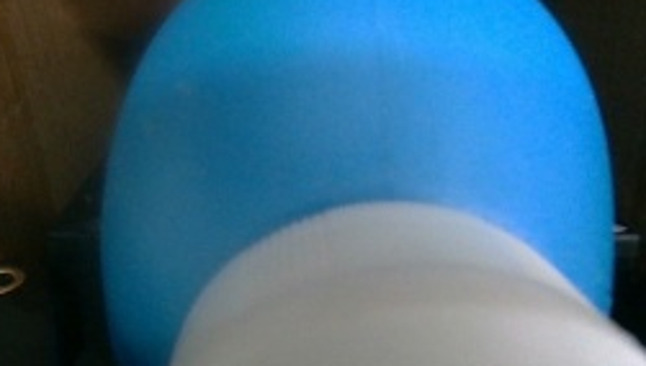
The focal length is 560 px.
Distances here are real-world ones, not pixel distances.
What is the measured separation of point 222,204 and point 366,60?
28 mm

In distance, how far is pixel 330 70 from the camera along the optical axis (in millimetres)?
76

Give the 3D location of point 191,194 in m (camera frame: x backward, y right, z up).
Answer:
(-0.078, -0.019, -0.002)

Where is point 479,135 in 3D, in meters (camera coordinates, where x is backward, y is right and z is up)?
(-0.080, 0.022, 0.007)

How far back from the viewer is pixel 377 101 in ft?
0.251

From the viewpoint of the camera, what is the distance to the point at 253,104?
0.076 m

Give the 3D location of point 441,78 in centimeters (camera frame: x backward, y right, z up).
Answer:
(-7.9, 1.6, 1.4)

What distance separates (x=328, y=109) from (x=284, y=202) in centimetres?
1.4

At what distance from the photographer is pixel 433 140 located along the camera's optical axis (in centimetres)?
7.8

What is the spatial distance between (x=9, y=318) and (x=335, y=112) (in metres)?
0.054

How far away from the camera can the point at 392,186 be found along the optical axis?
7.7 centimetres

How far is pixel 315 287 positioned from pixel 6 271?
53 mm

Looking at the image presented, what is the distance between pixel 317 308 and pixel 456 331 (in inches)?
0.54

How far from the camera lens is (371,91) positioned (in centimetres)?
7.6

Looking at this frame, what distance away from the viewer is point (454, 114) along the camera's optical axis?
0.260 feet

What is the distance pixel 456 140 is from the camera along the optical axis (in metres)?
0.079

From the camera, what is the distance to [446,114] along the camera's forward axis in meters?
0.079

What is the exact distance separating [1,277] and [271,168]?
0.151ft
